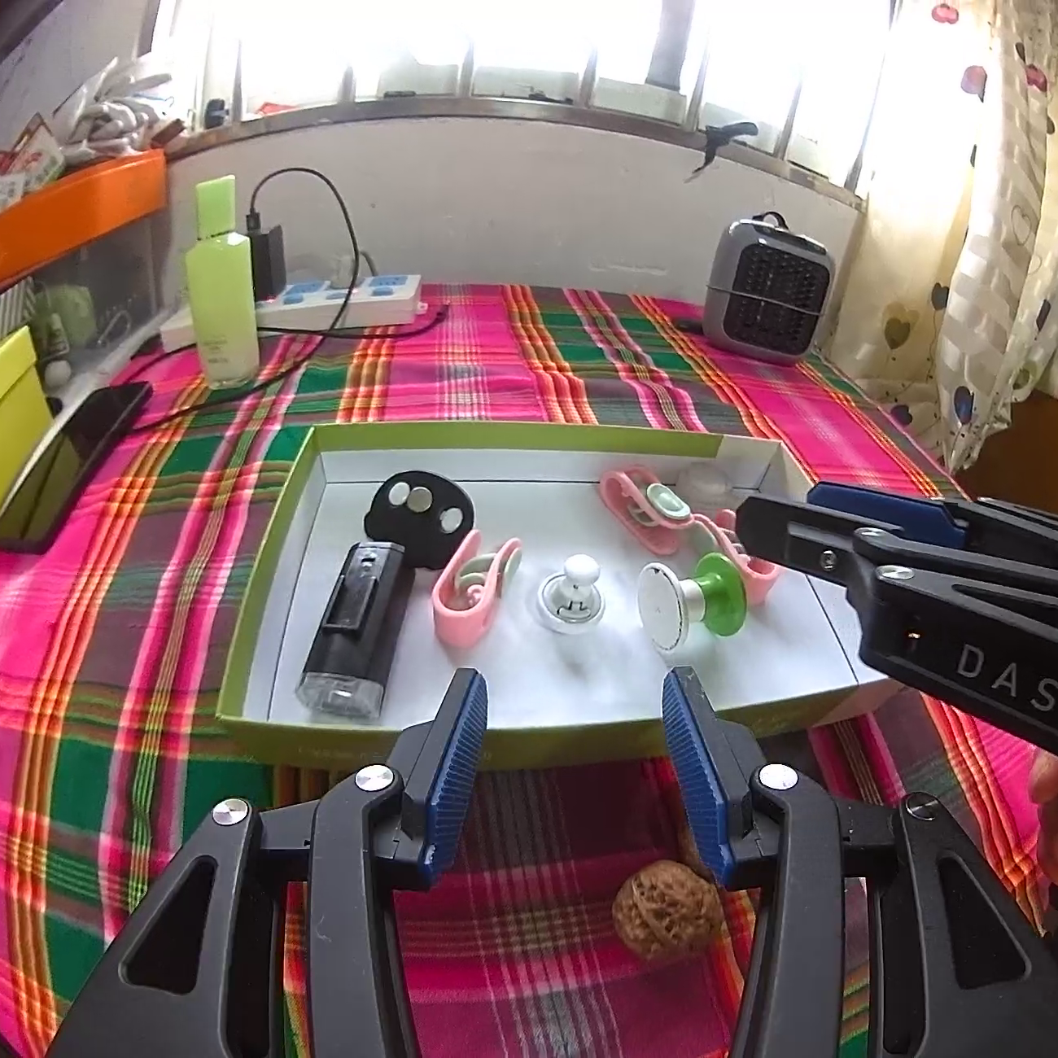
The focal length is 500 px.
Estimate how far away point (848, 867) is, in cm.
6.2
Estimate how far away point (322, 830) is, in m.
0.062
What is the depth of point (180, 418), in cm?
25.3
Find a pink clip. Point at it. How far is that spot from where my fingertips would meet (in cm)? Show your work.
Where the fingertips would meet: at (572, 683), depth: about 13.1 cm
Pink clip: at (467, 589), depth: about 18.5 cm
Ahead = object depth - fingertip depth = 18.5 - 13.1 = 5.4 cm
Right of the fingertips: about -3.9 cm
Down from the fingertips: about -2.1 cm
Distance = sqrt(ahead^2 + right^2 + down^2) = sqrt(5.4^2 + (-3.9)^2 + (-2.1)^2) = 7.0 cm
